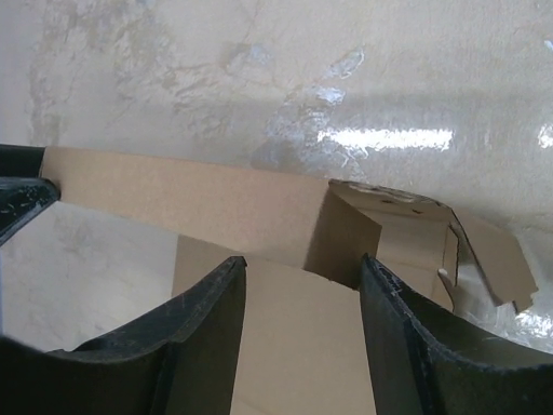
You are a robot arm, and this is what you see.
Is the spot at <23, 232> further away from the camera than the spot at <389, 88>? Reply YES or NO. YES
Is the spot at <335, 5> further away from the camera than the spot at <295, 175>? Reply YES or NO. YES
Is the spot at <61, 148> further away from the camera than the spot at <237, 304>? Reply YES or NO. YES
